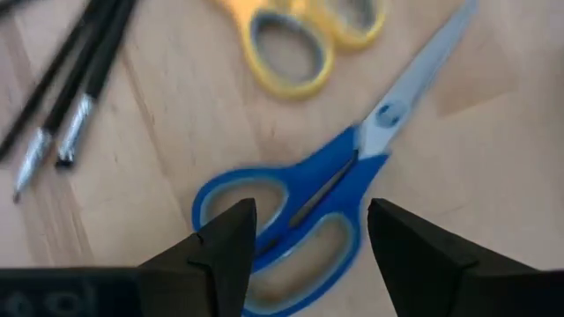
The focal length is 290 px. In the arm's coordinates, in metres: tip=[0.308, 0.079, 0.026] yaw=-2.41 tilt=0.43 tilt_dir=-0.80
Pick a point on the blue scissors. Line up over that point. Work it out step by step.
Blue scissors: pixel (351, 158)
Spot straight below the gripper: (307, 203)
Gap right in the image: about 0.022 m
Gap up in the image: about 0.021 m
Image right, in the arm's axes = (cos(yaw), sin(yaw)) = (cos(-2.41), sin(-2.41)) = (-0.744, -0.668)
Image up, in the arm's axes = (-sin(yaw), cos(yaw)) = (0.668, -0.744)
Move = gap right * image right + gap up * image up = 0.022 * (-0.744, -0.668) + 0.021 * (0.668, -0.744) = (-0.002, -0.030) m
Goal = tip + move = (0.308, 0.079) + (-0.002, -0.030) = (0.306, 0.049) m
Length of the move = sqrt((-0.002)^2 + (-0.030)^2) = 0.030 m
Lined up to begin with (within 0.02 m)? 0.030 >= 0.02, so no
